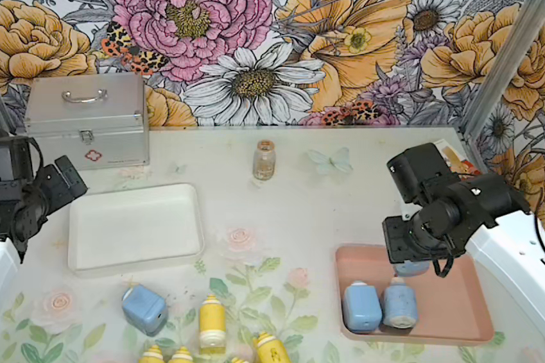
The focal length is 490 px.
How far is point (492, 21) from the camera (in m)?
1.050
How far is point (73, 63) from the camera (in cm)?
112.6
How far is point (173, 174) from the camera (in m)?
1.161
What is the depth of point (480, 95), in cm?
119.0
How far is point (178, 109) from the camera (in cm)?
124.1
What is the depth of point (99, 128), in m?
1.071
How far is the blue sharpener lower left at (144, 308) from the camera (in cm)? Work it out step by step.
Edges: (122, 291), (166, 324)
Actual span ≈ 9.7 cm
Span in pixels = √((166 − 122)² + (324 − 291)²) = 55 px
Depth = focal length × actual span / span in pixels = 490 × 9.7 / 55 = 86.4 cm
